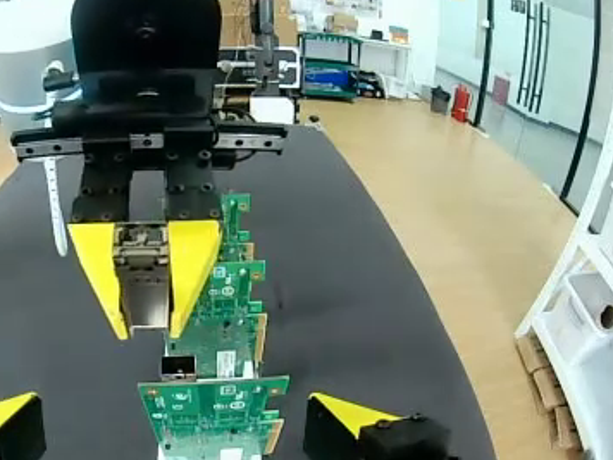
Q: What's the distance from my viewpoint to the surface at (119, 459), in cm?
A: 21.0cm
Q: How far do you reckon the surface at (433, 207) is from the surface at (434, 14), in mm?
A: 3224mm
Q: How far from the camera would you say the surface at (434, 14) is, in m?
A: 3.844m
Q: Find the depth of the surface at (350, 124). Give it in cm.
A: 313.2cm
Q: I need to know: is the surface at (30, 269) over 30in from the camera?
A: no
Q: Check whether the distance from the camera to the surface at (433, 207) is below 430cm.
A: yes
